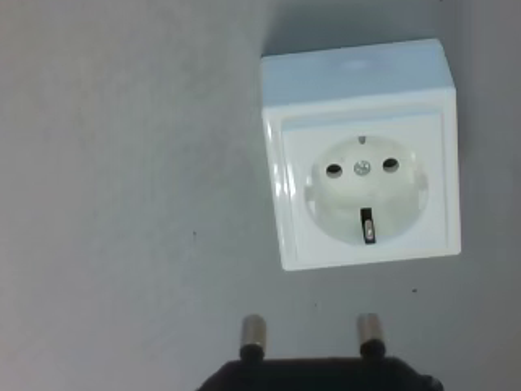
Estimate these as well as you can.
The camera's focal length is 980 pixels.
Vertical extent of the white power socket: 2.0 inches.
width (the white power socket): 2.3 inches.
